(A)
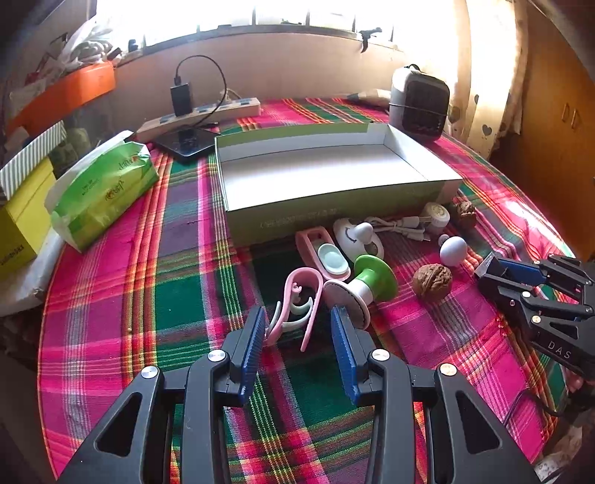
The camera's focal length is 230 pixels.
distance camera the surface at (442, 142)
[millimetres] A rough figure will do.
approx. 374 millimeters
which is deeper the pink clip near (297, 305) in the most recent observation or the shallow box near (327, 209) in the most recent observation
the shallow box
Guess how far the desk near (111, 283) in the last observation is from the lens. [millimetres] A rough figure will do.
approx. 141 millimeters
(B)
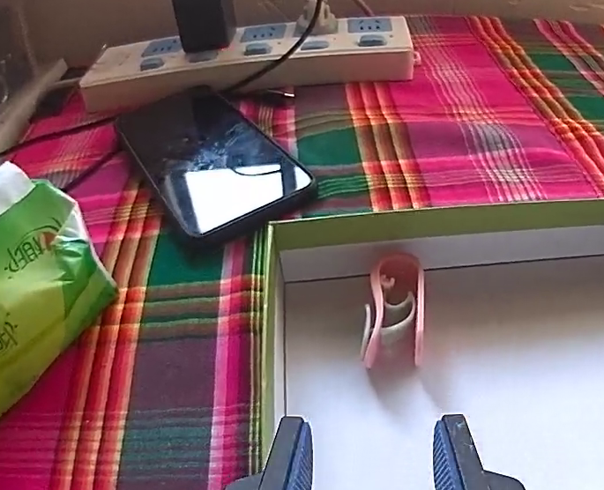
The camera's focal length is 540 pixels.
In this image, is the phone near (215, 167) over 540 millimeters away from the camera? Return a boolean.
false
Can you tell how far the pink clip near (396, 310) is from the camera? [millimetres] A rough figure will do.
approx. 207 millimeters
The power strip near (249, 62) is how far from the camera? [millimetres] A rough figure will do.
approx. 374 millimeters
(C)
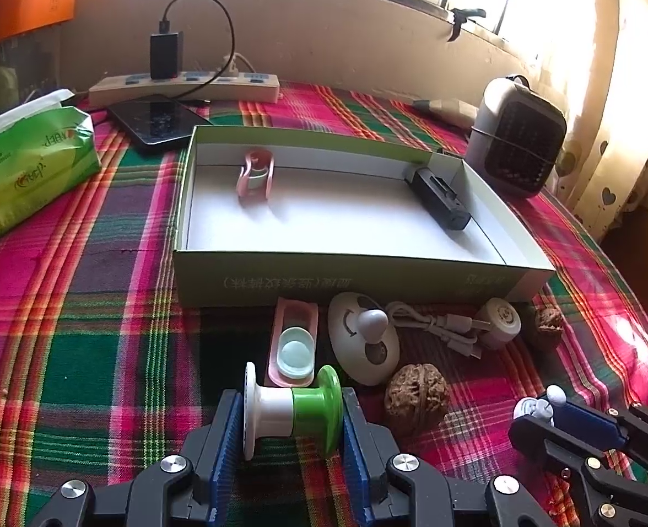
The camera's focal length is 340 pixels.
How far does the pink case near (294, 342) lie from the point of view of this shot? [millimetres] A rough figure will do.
approx. 127 millimeters
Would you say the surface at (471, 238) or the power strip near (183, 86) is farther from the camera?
the power strip near (183, 86)
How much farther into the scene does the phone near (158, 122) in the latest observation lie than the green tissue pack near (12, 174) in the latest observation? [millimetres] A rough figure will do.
approx. 131 millimeters
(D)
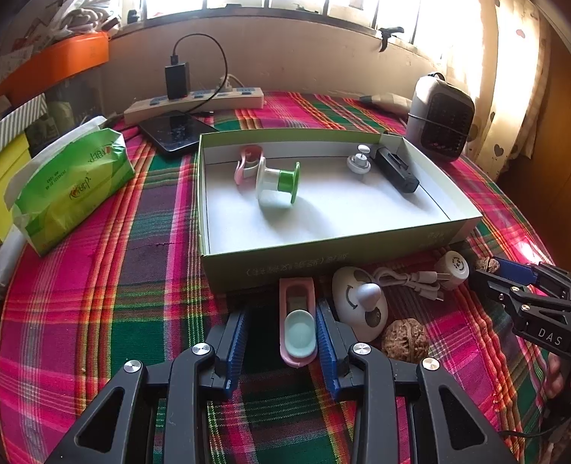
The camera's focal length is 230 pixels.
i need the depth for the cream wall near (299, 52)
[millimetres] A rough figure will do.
approx. 434 millimeters
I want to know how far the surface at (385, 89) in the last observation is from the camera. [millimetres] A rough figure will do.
approx. 532 millimeters
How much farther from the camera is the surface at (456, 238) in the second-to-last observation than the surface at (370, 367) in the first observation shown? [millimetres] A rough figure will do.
183 millimeters
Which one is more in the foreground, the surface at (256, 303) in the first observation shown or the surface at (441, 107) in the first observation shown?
the surface at (256, 303) in the first observation shown
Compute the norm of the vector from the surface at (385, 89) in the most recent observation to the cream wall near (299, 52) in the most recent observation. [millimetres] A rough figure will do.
approx. 269 millimeters
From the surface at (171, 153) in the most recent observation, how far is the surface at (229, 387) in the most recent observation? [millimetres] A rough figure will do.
approx. 238 millimeters
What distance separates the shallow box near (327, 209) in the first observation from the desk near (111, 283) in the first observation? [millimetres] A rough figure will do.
approx. 185 millimeters
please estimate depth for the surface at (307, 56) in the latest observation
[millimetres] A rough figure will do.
approx. 444 millimeters
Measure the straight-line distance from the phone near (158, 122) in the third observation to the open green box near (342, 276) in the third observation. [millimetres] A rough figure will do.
approx. 256 millimeters
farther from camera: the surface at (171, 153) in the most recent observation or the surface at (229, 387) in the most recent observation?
the surface at (171, 153) in the most recent observation
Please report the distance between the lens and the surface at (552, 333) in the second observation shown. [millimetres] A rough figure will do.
approx. 204 millimeters
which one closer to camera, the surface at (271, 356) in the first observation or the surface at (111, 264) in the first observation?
the surface at (271, 356) in the first observation
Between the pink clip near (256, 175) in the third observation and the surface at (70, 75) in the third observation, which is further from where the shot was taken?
the surface at (70, 75) in the third observation
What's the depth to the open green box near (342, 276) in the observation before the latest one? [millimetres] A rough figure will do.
approx. 160 millimeters
